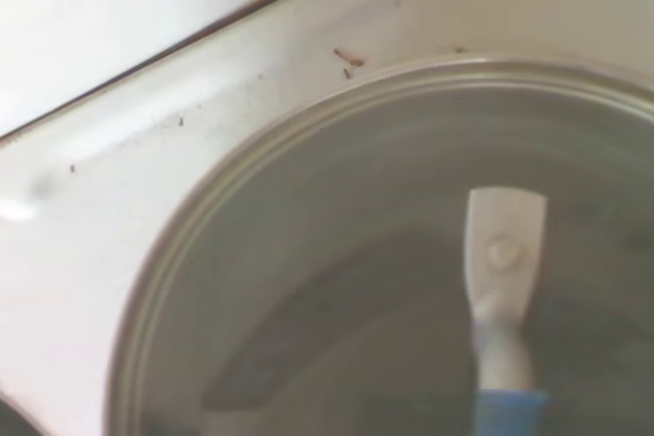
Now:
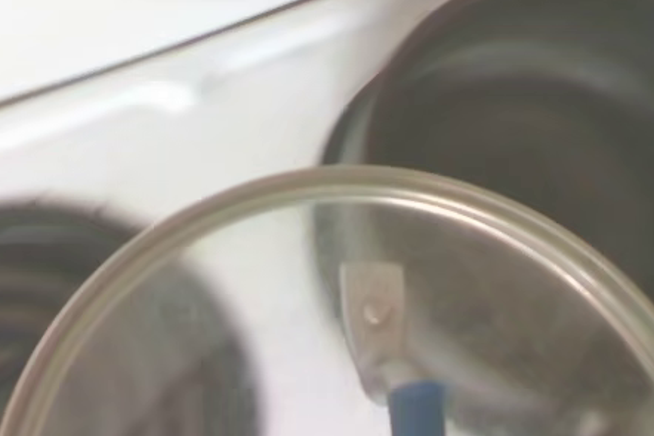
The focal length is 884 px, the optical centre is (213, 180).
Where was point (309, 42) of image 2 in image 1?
[181, 109]
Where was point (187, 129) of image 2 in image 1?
[29, 244]
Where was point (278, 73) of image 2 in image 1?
[142, 157]
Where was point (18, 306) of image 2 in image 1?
out of view
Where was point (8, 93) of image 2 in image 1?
out of view
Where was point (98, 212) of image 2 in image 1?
out of view
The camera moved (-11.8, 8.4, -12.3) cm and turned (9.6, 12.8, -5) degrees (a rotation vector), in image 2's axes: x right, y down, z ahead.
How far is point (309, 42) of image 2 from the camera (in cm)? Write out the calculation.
In image 1: (181, 109)
Lens distortion: small
Without the rotation = (181, 109) rotated by (-9.6, -12.8, 5) degrees = (-22, 247)
Disparity in x = -22 - 309 = -331 px
Pixels from centre = -22 - 213 = -235 px
Depth = (focal length × move right - pixels from centre × move ahead) / disparity = (884 × (-11.8) - (-235) × (-12.3)) / (-331) = (-10431.2 - 2890.5) / (-331) = -13321.7 / (-331) = 40.2 cm
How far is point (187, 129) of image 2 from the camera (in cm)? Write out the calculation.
In image 1: (29, 244)
Lens distortion: small
Without the rotation = (29, 244) rotated by (-9.6, -12.8, 5) degrees = (-212, 380)
Disparity in x = -212 - 187 = -399 px
Pixels from centre = -212 - 213 = -425 px
Depth = (focal length × move right - pixels from centre × move ahead) / disparity = (884 × (-11.8) - (-425) × (-12.3)) / (-399) = (-10431.2 - 5227.5) / (-399) = -15658.7 / (-399) = 39.2 cm
